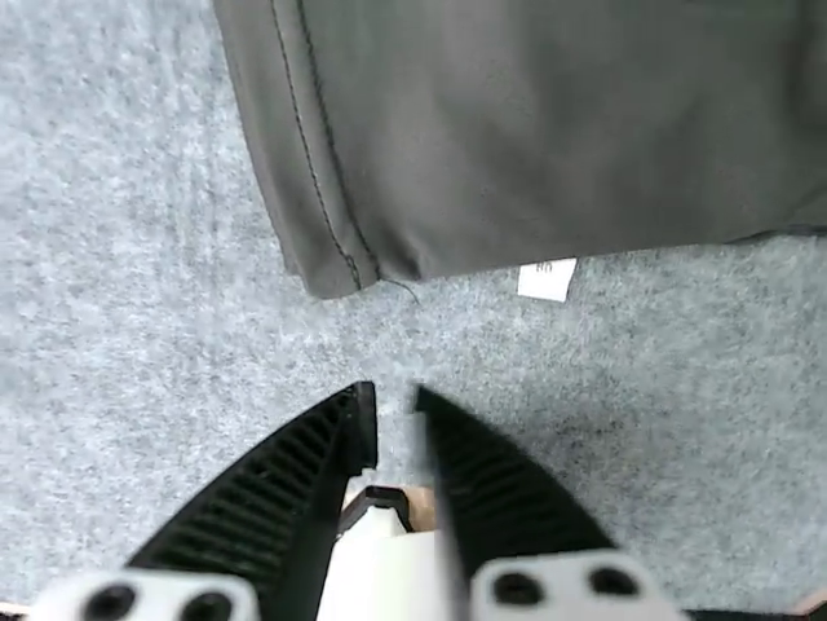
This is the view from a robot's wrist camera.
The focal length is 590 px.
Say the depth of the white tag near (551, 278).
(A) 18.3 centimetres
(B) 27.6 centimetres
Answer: A
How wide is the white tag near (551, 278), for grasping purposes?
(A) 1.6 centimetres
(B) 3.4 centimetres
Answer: A
